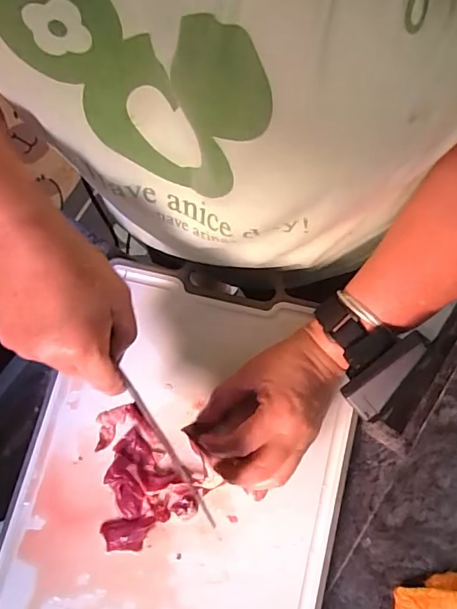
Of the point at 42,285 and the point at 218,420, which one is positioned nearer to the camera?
the point at 42,285

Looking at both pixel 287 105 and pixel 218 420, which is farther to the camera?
pixel 218 420

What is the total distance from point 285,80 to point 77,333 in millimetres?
172

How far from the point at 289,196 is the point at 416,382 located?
0.245 metres

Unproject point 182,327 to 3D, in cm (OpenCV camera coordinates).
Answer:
(-4.0, 2.2, 41.6)

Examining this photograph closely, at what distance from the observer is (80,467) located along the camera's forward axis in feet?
1.263

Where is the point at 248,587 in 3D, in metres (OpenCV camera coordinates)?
(0.017, 0.226, 0.356)

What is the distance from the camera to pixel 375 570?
1.199ft

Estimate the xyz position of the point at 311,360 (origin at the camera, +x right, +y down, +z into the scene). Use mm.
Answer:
(63, 43, 347)

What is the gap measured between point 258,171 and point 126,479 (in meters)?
0.270

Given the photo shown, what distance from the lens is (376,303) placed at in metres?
0.326

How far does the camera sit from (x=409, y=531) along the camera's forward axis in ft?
1.232

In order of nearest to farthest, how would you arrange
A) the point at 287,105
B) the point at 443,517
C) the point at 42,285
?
the point at 287,105 < the point at 42,285 < the point at 443,517

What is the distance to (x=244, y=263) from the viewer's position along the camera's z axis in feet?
1.203

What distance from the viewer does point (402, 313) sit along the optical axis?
1.059ft

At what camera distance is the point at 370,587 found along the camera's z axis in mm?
362

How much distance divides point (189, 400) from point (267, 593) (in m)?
0.165

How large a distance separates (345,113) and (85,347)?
7.24 inches

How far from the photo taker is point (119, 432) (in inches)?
15.37

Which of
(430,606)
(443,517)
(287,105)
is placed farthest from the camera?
(443,517)

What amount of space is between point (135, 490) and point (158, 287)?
172 millimetres

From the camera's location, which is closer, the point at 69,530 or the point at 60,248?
the point at 60,248

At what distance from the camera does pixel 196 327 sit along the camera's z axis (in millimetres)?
418
